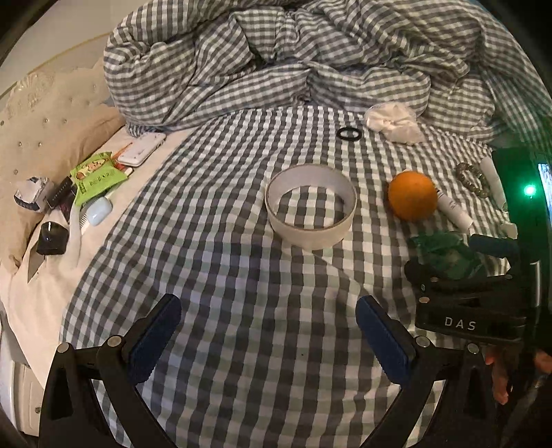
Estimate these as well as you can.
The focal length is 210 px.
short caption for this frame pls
Gripper over a checked bed with scattered items
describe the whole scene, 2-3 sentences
A bed is covered in black-and-white checked fabric, with a bunched-up checked duvet along the back. A pale ring like a tape roll, a round orange object, a small black ring and other small items lie on it, with more clutter including a bright green packet off to the left. Two black gripper fingers come in from the bottom, and another black gripper device with a green light is at the right edge.
Hey, which is nearer the camera, the spot at pixel column 252, row 378 or the spot at pixel column 253, row 268?
That would be the spot at pixel column 252, row 378.
Identify whichever of the tape roll located at column 310, row 204 and the green packet located at column 98, row 175 lies farther from the camera.
My answer is the green packet.
How much farther than the spot at pixel column 366, row 304 is the rumpled checked duvet located at column 310, row 58 from the camera?
Something like 20.3 cm.
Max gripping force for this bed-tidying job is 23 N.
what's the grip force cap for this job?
The gripping force is capped at 23 N.
The point located at column 141, row 149 — depth?
Looks like 33.8 cm.
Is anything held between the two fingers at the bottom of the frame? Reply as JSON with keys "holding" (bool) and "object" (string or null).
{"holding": false, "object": null}
